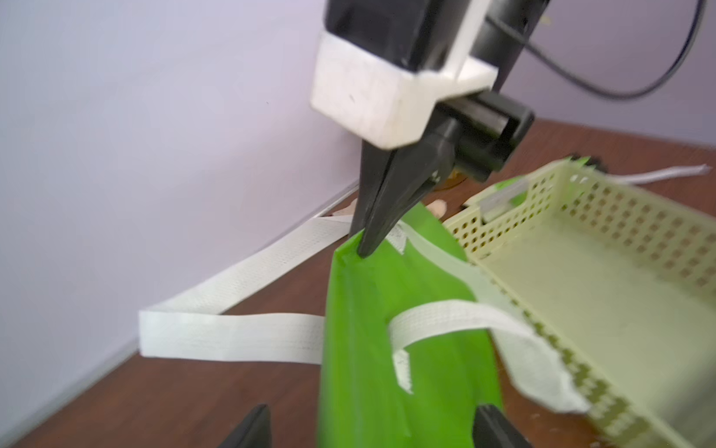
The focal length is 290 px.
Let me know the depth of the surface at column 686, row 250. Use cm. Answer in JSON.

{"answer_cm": 29.5}

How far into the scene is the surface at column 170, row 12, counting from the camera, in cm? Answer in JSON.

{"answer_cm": 38.2}

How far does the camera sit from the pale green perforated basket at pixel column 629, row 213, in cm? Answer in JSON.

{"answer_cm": 34.0}

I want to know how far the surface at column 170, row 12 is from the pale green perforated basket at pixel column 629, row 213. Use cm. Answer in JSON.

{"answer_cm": 60.1}

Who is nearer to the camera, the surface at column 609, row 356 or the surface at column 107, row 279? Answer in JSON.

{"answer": "surface at column 609, row 356"}

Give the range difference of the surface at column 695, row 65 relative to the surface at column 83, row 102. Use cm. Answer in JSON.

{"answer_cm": 12.2}

